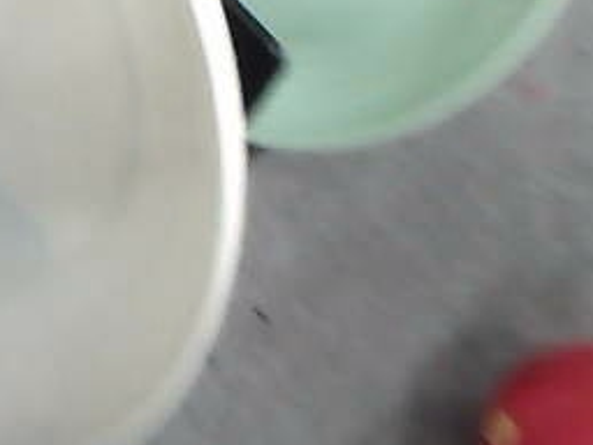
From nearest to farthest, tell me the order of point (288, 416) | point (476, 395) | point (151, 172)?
point (151, 172) → point (288, 416) → point (476, 395)

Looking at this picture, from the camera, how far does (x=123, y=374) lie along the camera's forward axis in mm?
259

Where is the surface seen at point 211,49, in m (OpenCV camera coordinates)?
(-0.017, -0.035, 0.210)

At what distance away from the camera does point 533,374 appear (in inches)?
13.56

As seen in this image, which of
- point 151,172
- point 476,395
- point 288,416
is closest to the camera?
point 151,172

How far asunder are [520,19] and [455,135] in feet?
0.366

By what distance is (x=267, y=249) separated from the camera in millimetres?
383

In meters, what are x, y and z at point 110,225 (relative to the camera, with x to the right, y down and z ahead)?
(-0.047, 0.001, 0.264)

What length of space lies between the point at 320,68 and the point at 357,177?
6.1 cm

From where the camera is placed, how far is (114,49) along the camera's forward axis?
0.245 m

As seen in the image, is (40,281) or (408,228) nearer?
(40,281)

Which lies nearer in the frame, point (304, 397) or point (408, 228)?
point (304, 397)

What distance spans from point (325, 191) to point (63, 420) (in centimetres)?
15.9

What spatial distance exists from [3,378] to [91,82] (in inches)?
3.52

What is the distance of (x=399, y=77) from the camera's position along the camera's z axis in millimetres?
348

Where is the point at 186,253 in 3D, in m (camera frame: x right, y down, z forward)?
(-0.025, 0.007, 0.241)

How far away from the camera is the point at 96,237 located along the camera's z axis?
26.8 centimetres

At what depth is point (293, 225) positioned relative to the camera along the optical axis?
390mm

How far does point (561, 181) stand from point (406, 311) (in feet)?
0.314

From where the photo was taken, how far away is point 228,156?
21.7 centimetres

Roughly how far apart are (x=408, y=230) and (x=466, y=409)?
0.069 metres

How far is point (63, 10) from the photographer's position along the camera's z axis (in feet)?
0.816

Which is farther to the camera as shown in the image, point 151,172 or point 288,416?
point 288,416
